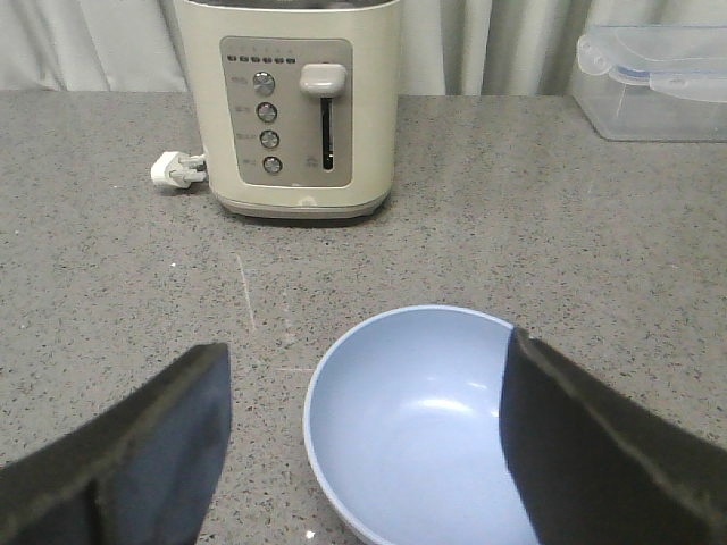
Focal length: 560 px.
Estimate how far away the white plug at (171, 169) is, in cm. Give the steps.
Physical span ≈ 3.5 cm
Edges: (151, 169), (195, 169)
Apparent span = 195 − 151 = 44 px
Distance = focal length × physical span ÷ apparent span = 560 × 3.5 ÷ 44 = 44.5 cm
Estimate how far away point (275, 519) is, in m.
0.276
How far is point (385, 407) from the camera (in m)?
0.308
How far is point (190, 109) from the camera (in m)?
0.609
